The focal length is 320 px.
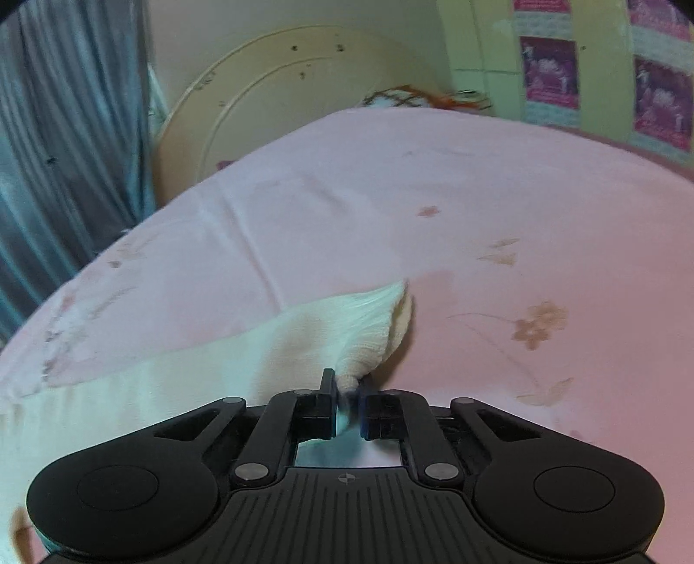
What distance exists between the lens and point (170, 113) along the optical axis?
44.64 inches

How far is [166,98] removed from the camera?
1.089m

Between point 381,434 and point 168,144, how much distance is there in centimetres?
156.1

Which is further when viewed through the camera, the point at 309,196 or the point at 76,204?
the point at 76,204

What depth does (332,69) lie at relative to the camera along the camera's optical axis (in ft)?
4.701

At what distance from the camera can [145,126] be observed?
105.6 cm

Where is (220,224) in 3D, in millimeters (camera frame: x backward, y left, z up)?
(-353, 148, 89)

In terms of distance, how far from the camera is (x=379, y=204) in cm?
27.7

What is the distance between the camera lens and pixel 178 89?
3.605 ft

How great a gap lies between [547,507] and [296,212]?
1.020 ft

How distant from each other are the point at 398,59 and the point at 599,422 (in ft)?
7.168

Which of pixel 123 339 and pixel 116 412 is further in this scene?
pixel 123 339

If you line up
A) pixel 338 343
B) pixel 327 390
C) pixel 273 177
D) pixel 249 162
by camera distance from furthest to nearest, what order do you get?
pixel 249 162, pixel 273 177, pixel 338 343, pixel 327 390

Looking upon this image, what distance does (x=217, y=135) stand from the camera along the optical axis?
131.3 centimetres

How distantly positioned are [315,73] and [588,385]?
1.802 m

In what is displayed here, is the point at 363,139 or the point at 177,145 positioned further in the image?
the point at 177,145

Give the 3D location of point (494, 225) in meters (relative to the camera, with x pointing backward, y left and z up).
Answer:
(-0.218, -0.109, 0.055)

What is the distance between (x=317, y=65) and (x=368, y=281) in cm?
169.9

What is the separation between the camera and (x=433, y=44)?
1.681 meters

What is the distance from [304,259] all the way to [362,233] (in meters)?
0.050

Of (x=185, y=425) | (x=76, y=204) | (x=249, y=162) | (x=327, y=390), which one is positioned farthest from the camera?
(x=76, y=204)

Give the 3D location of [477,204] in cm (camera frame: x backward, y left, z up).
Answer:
(-24.2, -10.7, 7.8)

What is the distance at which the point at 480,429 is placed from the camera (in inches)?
2.79
